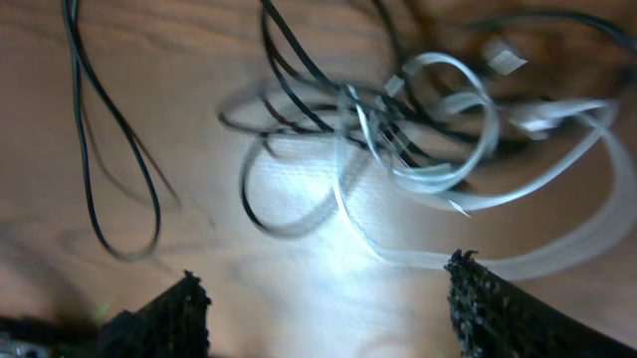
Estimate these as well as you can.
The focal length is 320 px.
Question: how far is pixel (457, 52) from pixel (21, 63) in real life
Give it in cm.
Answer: About 34.5 centimeters, straight-line.

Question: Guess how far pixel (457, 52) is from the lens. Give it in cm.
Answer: Pixel (457, 52) sits about 20.7 centimeters away.

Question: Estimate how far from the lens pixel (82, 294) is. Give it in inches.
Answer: Depth: 16.3 inches.

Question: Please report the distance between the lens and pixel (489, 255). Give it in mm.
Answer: The camera is 275 millimeters from pixel (489, 255).

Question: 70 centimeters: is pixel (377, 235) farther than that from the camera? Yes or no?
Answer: No.

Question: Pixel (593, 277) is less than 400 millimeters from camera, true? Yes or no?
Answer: Yes.

